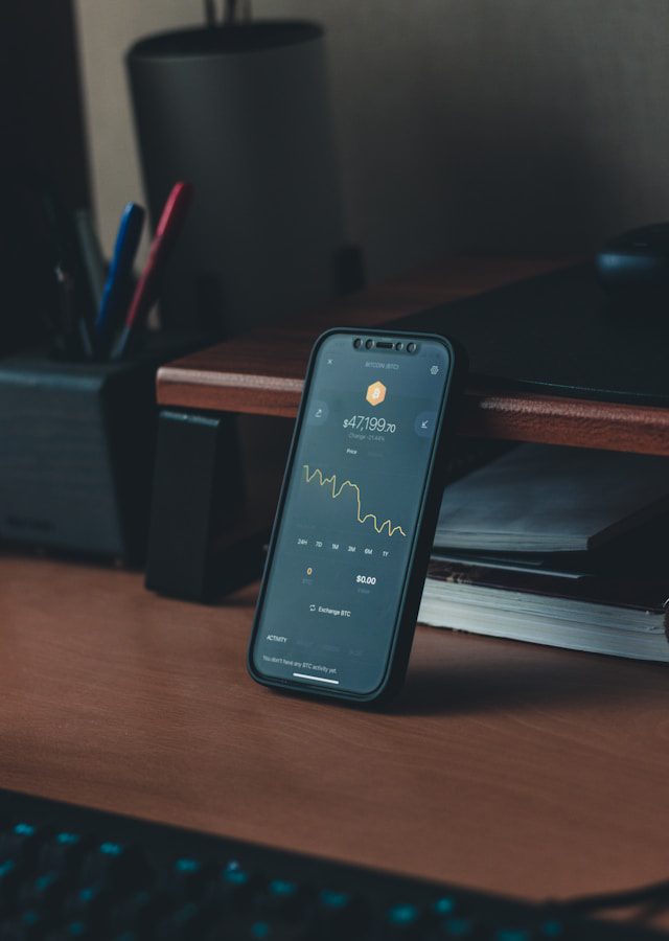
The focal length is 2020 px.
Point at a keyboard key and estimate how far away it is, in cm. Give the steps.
Position in the image: (115, 865)
Edges: (82, 863), (147, 868)
Apparent span = √((147 - 82)² + (868 - 863)²) = 65 px
Physical span ≈ 2.1 cm
Depth = focal length · physical span / apparent span = 2020 · 2.1 / 65 = 65.3 cm
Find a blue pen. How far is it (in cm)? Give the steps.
Position in the image: (119, 275)
Edges: (101, 352), (136, 203)
Apparent span = √((136 - 101)² + (352 - 203)²) = 153 px
Physical span ≈ 6.8 cm
Depth = focal length · physical span / apparent span = 2020 · 6.8 / 153 = 89.8 cm
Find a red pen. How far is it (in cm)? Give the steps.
Position in the image: (154, 267)
Edges: (118, 359), (187, 183)
Apparent span = √((187 - 118)² + (359 - 183)²) = 189 px
Physical span ≈ 8.4 cm
Depth = focal length · physical span / apparent span = 2020 · 8.4 / 189 = 89.8 cm
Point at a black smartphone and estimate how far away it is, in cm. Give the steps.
Position in the image: (358, 514)
Edges: (317, 693), (395, 333)
Apparent span = √((395 - 317)² + (693 - 333)²) = 368 px
Physical span ≈ 14.0 cm
Depth = focal length · physical span / apparent span = 2020 · 14.0 / 368 = 76.8 cm
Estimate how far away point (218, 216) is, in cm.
100.4
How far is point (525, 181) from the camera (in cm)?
107.1
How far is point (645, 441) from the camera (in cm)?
73.2
